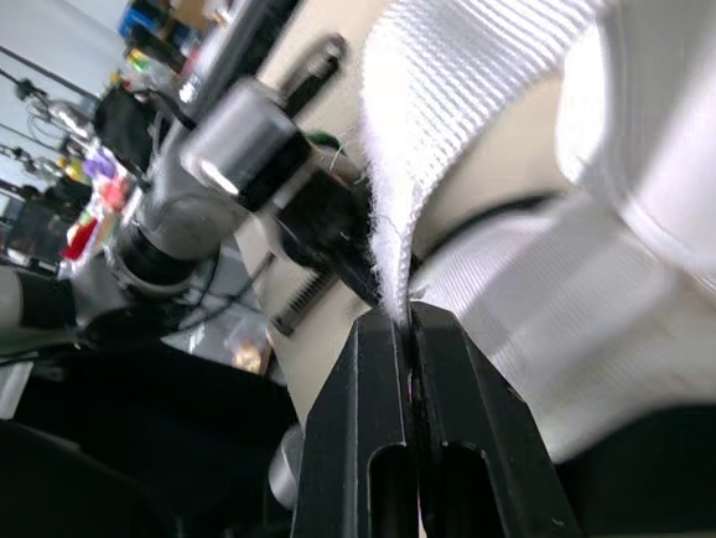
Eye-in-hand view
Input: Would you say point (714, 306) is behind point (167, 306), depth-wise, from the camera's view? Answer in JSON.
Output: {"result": false}
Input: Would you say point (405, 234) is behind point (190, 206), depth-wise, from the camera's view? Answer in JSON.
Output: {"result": false}
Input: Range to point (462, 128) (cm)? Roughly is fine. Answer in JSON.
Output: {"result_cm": 8}
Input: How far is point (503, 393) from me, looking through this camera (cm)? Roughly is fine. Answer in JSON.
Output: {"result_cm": 7}
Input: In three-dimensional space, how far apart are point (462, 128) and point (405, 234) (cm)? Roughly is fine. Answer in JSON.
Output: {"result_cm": 2}
